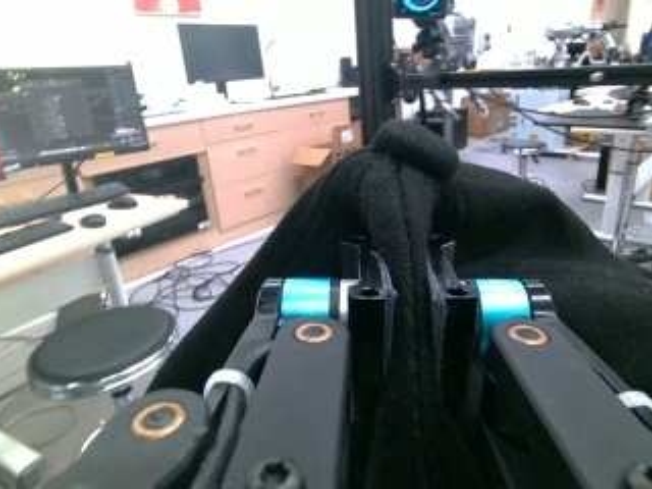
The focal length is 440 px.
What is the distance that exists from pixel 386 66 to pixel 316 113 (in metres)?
1.97

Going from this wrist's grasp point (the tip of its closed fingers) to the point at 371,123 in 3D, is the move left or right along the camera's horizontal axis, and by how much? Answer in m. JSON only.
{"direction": "right", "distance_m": 0.120}

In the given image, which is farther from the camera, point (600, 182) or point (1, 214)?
point (600, 182)

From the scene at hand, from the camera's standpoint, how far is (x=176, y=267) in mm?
2576

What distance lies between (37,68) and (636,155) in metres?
2.34

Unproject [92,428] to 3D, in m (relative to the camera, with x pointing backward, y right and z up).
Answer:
(-1.449, -0.747, -0.593)

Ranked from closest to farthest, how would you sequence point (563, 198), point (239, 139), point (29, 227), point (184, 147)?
point (29, 227)
point (184, 147)
point (239, 139)
point (563, 198)

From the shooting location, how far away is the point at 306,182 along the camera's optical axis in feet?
10.18

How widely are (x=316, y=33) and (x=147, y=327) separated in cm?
295.7

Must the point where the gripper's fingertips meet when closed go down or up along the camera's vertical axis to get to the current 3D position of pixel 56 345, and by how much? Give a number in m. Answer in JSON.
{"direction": "down", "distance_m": 0.224}

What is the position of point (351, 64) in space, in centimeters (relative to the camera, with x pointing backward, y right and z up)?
(-356.4, 21.1, 146.5)

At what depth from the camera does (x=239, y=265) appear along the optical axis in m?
2.54

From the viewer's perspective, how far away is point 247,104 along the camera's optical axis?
9.145 ft

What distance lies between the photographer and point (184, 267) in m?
2.57

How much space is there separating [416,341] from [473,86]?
1.14m

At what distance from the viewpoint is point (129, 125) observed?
64.33 inches

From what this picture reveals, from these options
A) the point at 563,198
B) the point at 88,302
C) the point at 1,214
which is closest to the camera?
the point at 1,214

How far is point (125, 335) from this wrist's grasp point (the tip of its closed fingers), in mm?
1079

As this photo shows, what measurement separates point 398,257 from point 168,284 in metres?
2.47

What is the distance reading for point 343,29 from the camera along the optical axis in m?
3.55

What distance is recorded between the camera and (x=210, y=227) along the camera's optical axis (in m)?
2.75

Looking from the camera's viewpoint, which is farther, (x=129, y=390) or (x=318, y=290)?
(x=129, y=390)

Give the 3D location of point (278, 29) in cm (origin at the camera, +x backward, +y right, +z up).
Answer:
(-314.5, -33.7, 153.2)

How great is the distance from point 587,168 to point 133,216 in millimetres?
4004

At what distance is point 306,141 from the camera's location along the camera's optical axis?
123.58 inches

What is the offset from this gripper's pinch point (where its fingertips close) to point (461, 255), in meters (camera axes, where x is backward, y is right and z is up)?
(-0.020, 0.025, 0.003)

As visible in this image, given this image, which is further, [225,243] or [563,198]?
[563,198]
